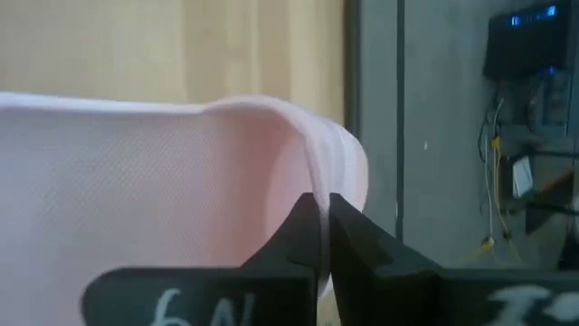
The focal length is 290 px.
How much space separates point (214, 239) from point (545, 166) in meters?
4.055

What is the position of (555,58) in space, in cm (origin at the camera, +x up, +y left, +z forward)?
(78.4, -198.0, 217.4)

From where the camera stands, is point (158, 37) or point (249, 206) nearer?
point (249, 206)

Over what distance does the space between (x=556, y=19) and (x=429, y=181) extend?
150.5 centimetres

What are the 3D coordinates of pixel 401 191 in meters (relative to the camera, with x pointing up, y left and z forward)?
(-0.190, -0.773, 2.026)

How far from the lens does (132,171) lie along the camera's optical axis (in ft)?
0.529

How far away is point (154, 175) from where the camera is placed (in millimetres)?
165

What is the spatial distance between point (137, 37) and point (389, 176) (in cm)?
184.1

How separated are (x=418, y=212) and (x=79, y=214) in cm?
229.1

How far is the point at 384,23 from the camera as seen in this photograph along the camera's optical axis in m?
1.774

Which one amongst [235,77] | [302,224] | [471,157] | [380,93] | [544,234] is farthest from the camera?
[544,234]

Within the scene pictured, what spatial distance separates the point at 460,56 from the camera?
2.247 metres

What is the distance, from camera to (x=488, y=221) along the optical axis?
281.0cm

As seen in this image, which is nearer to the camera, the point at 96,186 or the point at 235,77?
the point at 96,186

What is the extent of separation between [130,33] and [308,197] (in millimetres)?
296

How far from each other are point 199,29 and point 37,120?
0.224 metres

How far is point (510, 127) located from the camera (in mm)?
2755

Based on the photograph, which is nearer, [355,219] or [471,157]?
[355,219]

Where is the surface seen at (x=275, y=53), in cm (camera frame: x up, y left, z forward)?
(14.5, 1.8, 38.8)

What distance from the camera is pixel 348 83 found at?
45.3 centimetres

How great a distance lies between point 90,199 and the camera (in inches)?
6.17

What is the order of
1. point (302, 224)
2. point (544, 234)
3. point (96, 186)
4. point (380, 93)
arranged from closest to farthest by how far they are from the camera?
1. point (302, 224)
2. point (96, 186)
3. point (380, 93)
4. point (544, 234)

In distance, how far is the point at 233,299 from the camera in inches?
1.42
